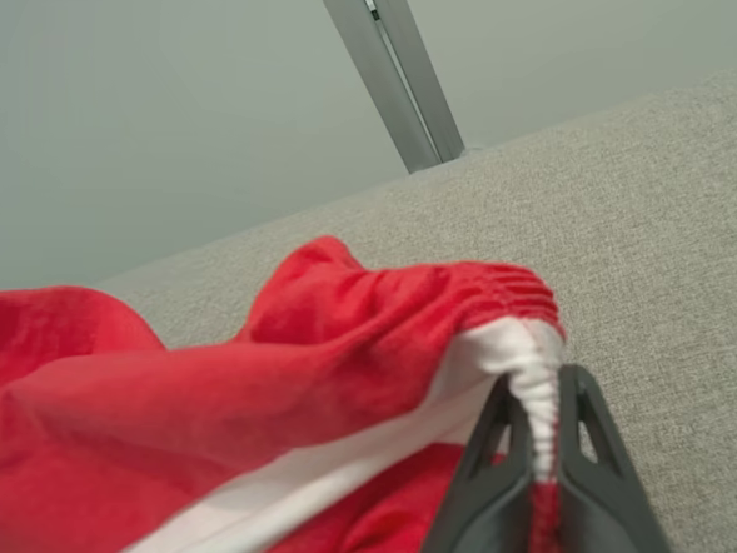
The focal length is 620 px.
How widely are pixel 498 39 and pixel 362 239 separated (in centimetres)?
35.8

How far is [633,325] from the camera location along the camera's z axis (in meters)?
0.186

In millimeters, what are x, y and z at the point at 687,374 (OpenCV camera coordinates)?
(92, 28, 162)

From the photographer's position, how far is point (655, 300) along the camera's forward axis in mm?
191

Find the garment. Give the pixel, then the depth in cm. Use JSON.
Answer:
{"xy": [96, 489], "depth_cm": 14.5}

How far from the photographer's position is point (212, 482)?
138 mm

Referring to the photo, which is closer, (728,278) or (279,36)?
(728,278)

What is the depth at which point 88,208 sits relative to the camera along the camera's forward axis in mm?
716

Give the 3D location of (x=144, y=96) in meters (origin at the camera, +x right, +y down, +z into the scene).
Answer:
(-0.200, -0.164, 0.649)

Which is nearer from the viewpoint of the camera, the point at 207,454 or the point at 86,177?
the point at 207,454

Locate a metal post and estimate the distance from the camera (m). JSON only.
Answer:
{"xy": [373, 26], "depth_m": 0.595}

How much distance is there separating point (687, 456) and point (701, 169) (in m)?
0.145

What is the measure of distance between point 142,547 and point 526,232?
0.590 ft

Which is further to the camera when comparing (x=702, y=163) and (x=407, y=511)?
(x=702, y=163)

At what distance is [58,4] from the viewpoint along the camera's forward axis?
0.613 meters

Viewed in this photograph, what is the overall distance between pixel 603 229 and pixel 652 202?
2.4cm

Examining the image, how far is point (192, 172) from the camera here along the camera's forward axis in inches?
26.99

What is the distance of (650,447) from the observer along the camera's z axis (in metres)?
0.150

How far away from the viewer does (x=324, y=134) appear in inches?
25.68
